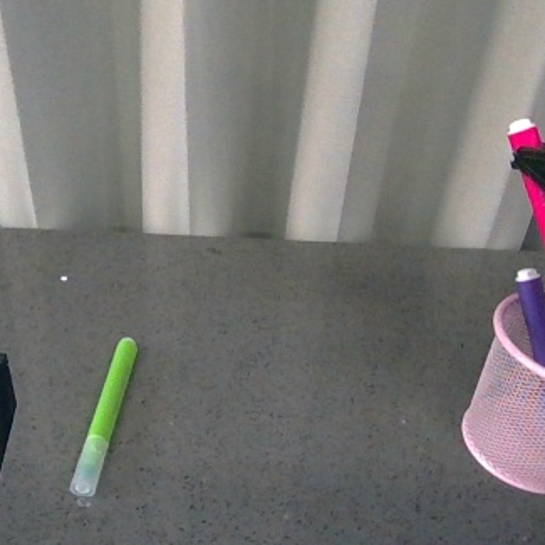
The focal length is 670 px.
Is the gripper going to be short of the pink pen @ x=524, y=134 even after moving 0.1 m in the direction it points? yes
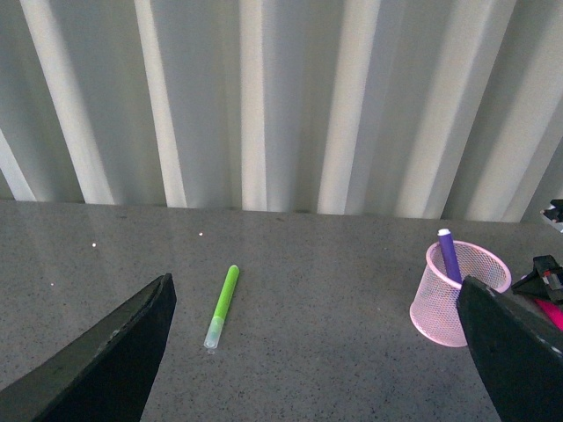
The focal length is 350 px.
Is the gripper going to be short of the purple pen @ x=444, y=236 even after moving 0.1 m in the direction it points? yes
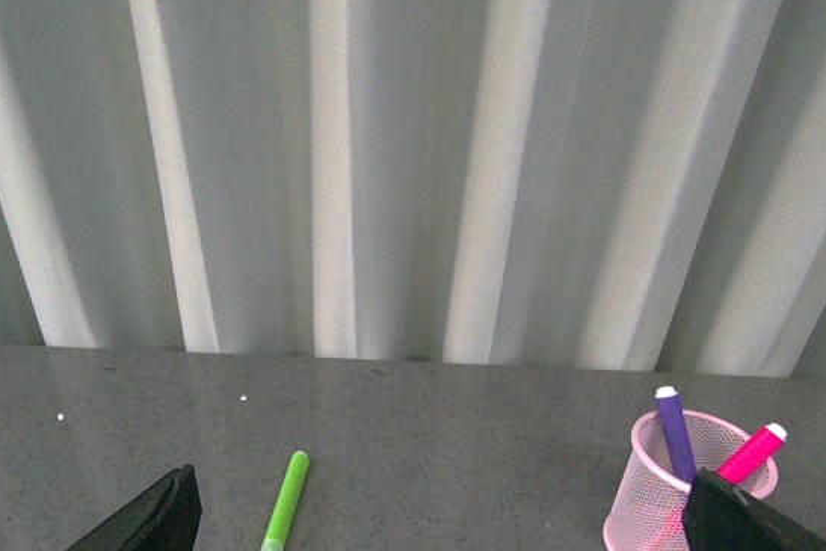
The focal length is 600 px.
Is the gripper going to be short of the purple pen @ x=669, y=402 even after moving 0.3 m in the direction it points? no
